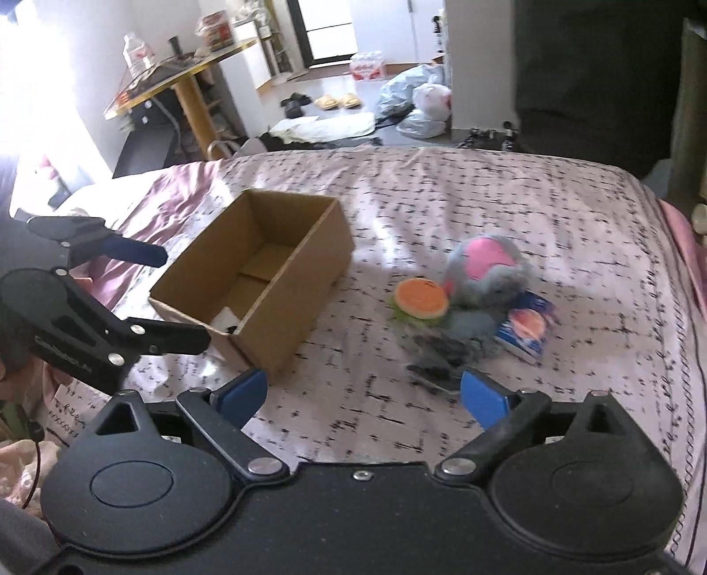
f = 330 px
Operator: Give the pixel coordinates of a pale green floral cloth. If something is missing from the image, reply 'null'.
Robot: null
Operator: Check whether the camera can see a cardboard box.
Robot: yes
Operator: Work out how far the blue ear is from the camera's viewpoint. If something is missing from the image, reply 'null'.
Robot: null
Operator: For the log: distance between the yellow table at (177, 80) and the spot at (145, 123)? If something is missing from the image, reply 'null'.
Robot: 819mm
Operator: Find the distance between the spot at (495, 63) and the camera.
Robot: 1085mm
